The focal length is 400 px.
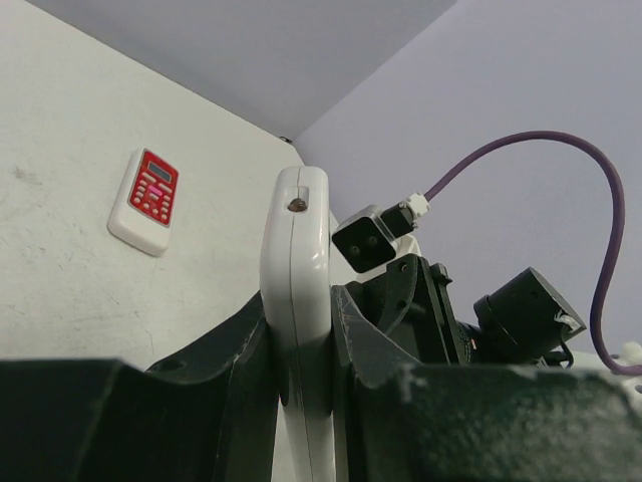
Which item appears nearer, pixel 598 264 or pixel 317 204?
pixel 317 204

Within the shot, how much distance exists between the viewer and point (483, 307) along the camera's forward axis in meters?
0.298

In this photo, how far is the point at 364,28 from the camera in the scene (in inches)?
29.32

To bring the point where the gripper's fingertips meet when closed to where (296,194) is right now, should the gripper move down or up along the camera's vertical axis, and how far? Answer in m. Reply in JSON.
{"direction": "up", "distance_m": 0.031}

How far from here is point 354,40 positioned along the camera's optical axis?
0.762 meters

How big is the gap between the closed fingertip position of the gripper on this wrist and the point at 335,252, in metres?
0.604

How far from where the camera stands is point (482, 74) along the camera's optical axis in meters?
0.767

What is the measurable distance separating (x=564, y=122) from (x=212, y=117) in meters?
0.616

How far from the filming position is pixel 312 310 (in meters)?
0.092

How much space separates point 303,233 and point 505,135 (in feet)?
2.516

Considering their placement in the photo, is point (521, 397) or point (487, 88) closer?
point (521, 397)

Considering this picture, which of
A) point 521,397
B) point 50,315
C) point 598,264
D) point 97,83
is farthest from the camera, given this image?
point 598,264

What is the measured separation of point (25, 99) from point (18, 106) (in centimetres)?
1.5

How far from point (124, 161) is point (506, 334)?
1.272 feet

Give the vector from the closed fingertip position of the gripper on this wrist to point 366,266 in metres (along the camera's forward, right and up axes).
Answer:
(0.167, 0.043, 0.000)

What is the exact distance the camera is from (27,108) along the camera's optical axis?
0.341 metres

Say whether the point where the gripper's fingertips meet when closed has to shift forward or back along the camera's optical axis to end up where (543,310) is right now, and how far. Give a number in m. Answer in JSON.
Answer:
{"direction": "forward", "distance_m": 0.118}

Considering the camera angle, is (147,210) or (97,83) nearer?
(147,210)

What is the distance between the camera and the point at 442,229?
78.8 centimetres

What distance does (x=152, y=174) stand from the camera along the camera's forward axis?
40.4 centimetres

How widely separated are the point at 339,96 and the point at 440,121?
9.44 inches

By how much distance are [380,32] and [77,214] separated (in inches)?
26.83

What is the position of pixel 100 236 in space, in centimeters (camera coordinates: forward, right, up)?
(32.5, -18.1, 0.8)

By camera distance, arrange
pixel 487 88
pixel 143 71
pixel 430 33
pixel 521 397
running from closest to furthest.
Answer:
pixel 521 397 → pixel 143 71 → pixel 487 88 → pixel 430 33

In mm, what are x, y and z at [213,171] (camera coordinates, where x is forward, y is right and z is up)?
(546, -147, 103)

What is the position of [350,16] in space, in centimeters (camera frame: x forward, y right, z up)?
(70.5, 5.7, 41.2)

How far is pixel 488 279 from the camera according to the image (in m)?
0.743
